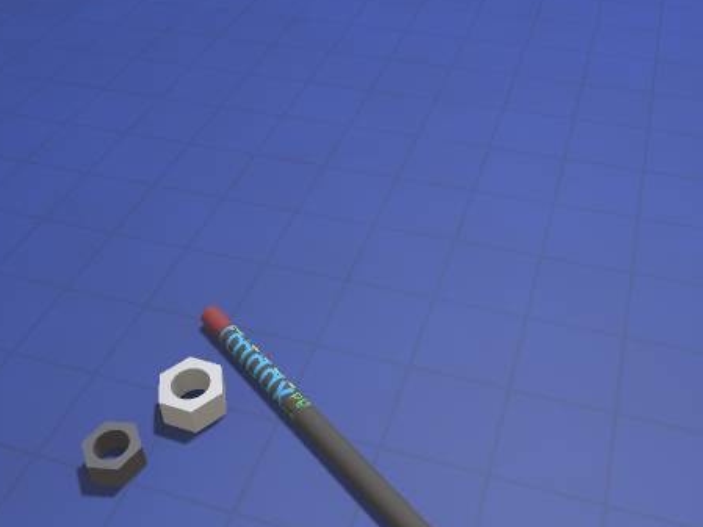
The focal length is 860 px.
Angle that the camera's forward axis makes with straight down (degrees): 48
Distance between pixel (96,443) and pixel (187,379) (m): 0.03
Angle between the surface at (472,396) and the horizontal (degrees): 0
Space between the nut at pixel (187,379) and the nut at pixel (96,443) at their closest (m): 0.01
